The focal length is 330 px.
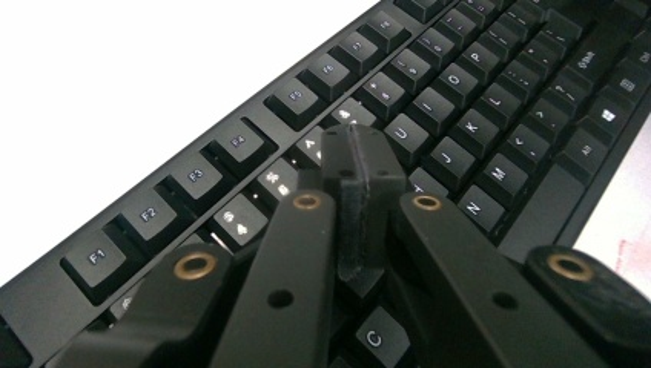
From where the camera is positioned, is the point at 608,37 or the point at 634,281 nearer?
the point at 634,281

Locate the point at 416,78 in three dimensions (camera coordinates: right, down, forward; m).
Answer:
(0.038, -0.044, 0.137)

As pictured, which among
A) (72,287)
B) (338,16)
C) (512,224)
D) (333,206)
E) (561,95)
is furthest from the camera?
(338,16)

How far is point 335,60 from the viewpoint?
5.39 inches

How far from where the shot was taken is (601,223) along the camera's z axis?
0.469 ft

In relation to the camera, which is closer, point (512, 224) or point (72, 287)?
point (72, 287)

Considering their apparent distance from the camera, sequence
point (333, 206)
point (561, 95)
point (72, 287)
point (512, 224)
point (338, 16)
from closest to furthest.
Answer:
point (333, 206), point (72, 287), point (512, 224), point (561, 95), point (338, 16)

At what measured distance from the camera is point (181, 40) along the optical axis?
0.164m

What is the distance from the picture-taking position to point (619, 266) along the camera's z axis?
136 millimetres

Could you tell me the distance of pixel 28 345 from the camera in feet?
0.299

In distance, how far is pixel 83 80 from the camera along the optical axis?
0.149m

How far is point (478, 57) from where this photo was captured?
14.7 cm

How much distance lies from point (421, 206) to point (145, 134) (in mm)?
120

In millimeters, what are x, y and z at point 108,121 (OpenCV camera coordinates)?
(-93, -27, 141)

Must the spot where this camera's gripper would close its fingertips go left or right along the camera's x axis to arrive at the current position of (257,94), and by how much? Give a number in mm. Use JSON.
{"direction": "left", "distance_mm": 32}

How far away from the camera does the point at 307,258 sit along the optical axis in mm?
62

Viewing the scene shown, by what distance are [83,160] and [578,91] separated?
0.693ft

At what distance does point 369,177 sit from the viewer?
0.083m

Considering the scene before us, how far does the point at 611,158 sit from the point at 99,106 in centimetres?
22.1

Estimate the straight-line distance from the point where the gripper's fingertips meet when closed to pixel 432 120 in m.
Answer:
0.048

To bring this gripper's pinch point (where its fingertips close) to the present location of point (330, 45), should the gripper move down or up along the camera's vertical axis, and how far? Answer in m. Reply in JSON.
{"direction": "up", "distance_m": 0.055}

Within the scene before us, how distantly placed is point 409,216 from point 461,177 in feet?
0.191

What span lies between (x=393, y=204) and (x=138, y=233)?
78 mm

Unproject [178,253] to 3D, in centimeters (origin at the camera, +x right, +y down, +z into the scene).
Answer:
(-2.9, 1.4, 6.6)

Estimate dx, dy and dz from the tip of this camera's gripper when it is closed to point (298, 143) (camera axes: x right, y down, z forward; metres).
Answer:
(-0.014, -0.010, 0.013)

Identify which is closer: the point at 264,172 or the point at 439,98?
the point at 264,172

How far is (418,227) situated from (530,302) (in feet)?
0.079
